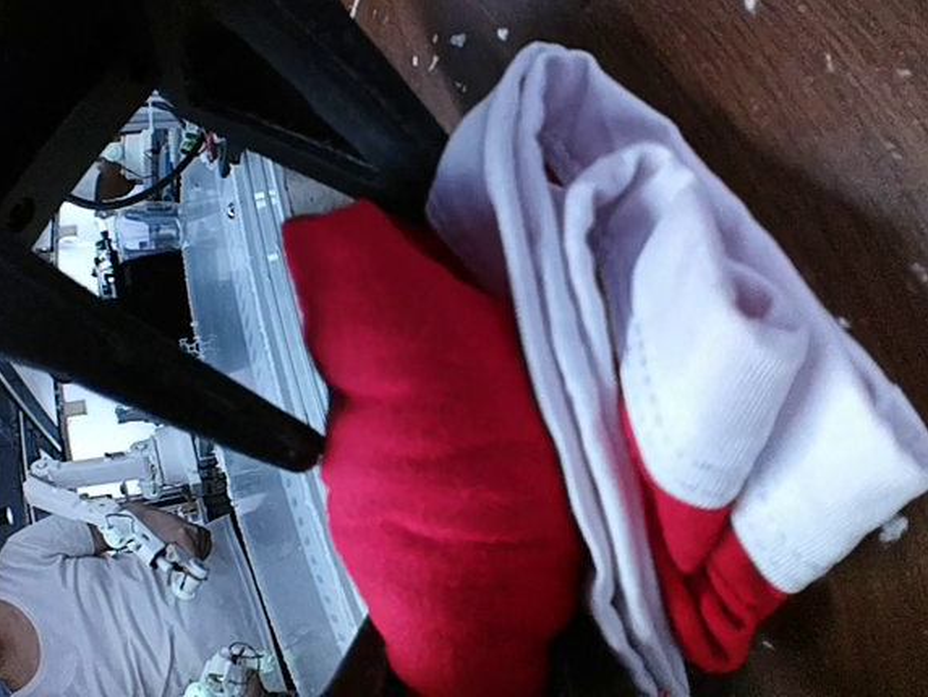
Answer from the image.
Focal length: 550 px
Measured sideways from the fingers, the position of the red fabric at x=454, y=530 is 0.3 cm left.
